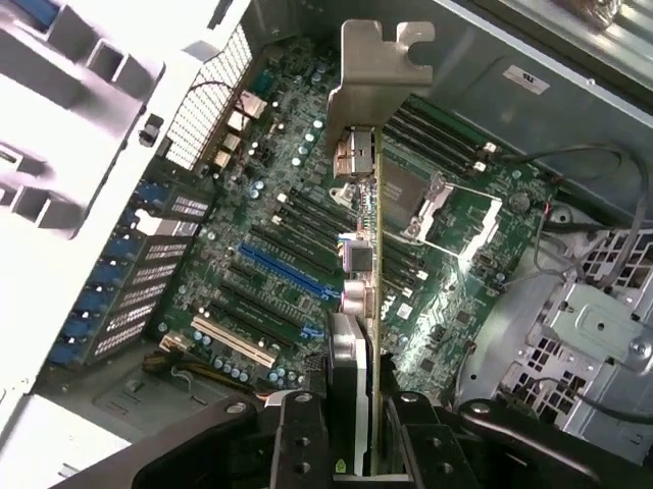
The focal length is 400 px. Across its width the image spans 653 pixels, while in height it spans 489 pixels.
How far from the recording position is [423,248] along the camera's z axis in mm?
387

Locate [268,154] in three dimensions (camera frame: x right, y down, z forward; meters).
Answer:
(-0.053, -0.089, 0.374)

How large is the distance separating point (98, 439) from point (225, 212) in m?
0.212

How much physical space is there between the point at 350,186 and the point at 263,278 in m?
0.120

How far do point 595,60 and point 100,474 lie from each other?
0.301 m

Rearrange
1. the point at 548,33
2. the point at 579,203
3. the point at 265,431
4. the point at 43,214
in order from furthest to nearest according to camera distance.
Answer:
the point at 579,203, the point at 43,214, the point at 548,33, the point at 265,431

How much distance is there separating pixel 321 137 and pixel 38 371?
0.940 feet

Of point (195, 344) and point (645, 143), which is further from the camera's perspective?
point (195, 344)

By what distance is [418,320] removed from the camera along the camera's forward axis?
39.0 cm

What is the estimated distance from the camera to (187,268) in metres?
0.385

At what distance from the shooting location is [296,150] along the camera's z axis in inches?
15.07

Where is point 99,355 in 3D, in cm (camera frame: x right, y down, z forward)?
(-17.2, 8.0, 30.3)

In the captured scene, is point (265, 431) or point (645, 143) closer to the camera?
point (265, 431)

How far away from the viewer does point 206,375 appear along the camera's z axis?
373mm

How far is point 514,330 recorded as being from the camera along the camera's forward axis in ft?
1.333

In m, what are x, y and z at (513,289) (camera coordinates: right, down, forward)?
(0.188, 0.040, 0.399)

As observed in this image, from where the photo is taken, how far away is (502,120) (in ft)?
1.142

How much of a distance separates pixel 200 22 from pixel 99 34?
22.1 cm

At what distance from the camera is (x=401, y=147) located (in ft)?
1.263

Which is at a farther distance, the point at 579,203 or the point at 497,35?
the point at 579,203

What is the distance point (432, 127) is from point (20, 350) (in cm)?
36.5

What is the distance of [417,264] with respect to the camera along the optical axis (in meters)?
0.385

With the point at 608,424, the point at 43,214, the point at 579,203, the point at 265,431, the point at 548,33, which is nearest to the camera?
the point at 265,431
